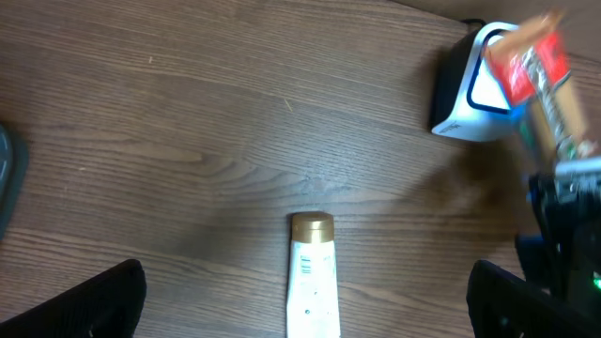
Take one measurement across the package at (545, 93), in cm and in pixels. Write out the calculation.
True size ≈ 12.8 cm
Endpoints: (519, 26), (570, 159)
Apparent size = √((570 - 519)² + (159 - 26)²) = 142 px
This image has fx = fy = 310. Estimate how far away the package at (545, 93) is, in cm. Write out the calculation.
Distance from the camera = focal length · true size / apparent size = 310 · 12.8 / 142 = 27.9 cm
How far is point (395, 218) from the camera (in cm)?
39.6
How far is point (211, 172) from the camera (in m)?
0.37
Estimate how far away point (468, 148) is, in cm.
41.4
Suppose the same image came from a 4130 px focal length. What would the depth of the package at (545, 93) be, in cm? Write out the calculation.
Distance from the camera = focal length · true size / apparent size = 4130 · 12.8 / 142 = 372.3 cm
